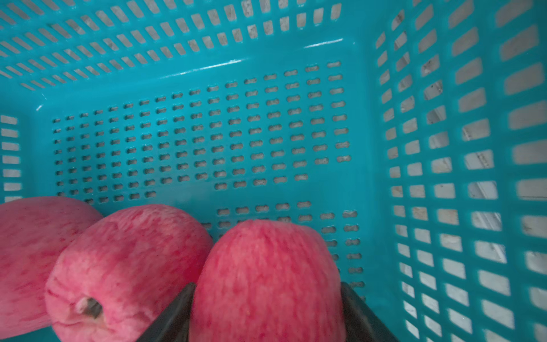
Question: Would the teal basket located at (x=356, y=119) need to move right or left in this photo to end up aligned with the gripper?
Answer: left

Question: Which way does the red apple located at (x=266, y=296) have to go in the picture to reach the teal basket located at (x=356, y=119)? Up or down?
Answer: up

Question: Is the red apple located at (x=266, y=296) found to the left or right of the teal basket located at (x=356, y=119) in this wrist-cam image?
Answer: left

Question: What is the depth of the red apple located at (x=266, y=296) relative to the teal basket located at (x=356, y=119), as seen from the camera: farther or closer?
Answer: closer

